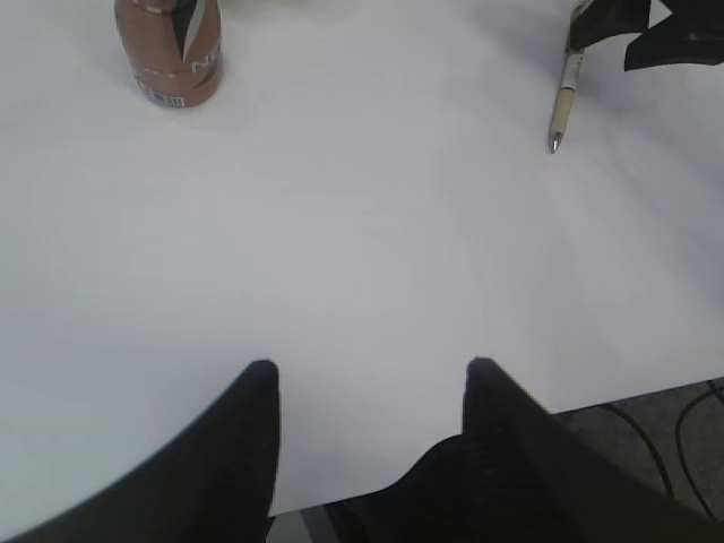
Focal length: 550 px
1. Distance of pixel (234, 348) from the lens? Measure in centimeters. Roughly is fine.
36
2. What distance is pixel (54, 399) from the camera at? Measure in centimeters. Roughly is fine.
33
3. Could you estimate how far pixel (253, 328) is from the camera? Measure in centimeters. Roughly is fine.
37
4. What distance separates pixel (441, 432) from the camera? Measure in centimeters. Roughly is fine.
39
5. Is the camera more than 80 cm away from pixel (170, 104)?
no
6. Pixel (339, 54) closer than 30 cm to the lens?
no
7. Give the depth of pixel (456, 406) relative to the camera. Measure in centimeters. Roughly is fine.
39
